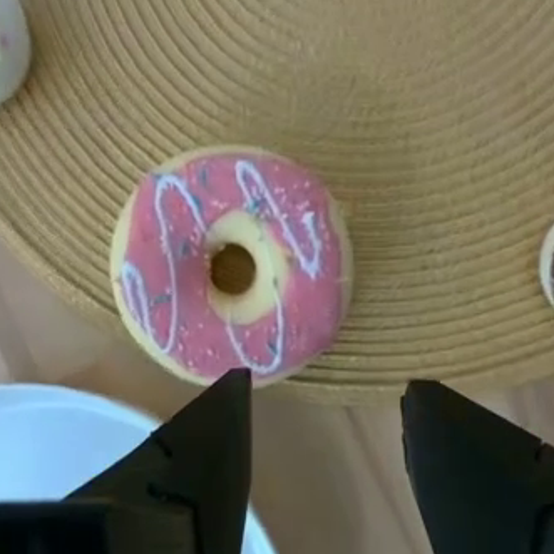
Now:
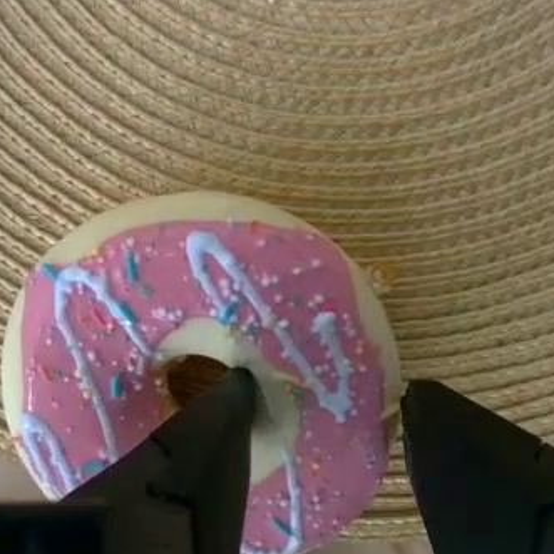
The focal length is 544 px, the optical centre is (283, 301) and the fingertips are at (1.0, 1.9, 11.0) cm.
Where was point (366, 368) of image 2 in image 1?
[331, 249]
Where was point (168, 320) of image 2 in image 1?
[219, 208]
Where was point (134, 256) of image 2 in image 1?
[205, 170]
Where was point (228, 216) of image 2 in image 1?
[260, 154]
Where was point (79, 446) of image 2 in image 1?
[155, 284]
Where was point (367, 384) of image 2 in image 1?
[330, 258]
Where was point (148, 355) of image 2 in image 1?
[203, 231]
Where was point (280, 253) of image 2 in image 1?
[287, 176]
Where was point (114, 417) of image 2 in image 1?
[178, 268]
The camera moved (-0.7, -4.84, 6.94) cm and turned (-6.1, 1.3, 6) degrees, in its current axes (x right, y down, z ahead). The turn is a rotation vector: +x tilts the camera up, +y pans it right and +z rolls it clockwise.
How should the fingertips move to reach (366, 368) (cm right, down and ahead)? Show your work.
In image 1: (331, 249)
Lens distortion: small
With the camera's turn undone = (331, 249) rotated by (6.1, -1.3, -6) degrees = (310, 186)
Shift in y = 186 - 368 = -182 px
Pixels from centre = 186 - 301 = -115 px
Depth = (focal length * move down - pixels from centre * move ahead) / shift = (544 * (-4.84) - (-115) * 6.94) / (-182) = (-2632.96 - (-798.1)) / (-182) = -1834.86 / (-182) = 10.1 cm
Right of the camera = (x - centre x) * depth / focal length = (366 - 283) * 10.1 / 544 = 1.5 cm
Down from the camera = (y - centre y) * depth / focal length = (368 - 301) * 10.1 / 544 = 1.2 cm
Offset = (right, down, depth) - fingertips = (1.5, 1.2, 10.1) - (1.0, 1.9, 11.0) = (0.5, -0.7, -0.9) cm
Between the fingers? yes
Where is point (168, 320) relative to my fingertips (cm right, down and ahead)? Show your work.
In image 1: (219, 208)
Lens distortion: small
With the camera's turn undone = (219, 208) rotated by (6.1, -1.3, -6) degrees = (192, 155)
Shift in y = 155 - 320 = -165 px
Pixels from centre = 155 - 301 = -146 px
Depth = (focal length * move down - pixels from centre * move ahead) / shift = (544 * (-4.84) - (-146) * 6.94) / (-165) = (-2632.96 - (-1013.24)) / (-165) = -1619.72 / (-165) = 9.8 cm
Right of the camera = (x - centre x) * depth / focal length = (168 - 283) * 9.8 / 544 = -2.1 cm
Down from the camera = (y - centre y) * depth / focal length = (320 - 301) * 9.8 / 544 = 0.3 cm
Offset = (right, down, depth) - fingertips = (-2.1, 0.3, 9.8) - (1.0, 1.9, 11.0) = (-3.1, -1.6, -1.2) cm
Between the fingers? no
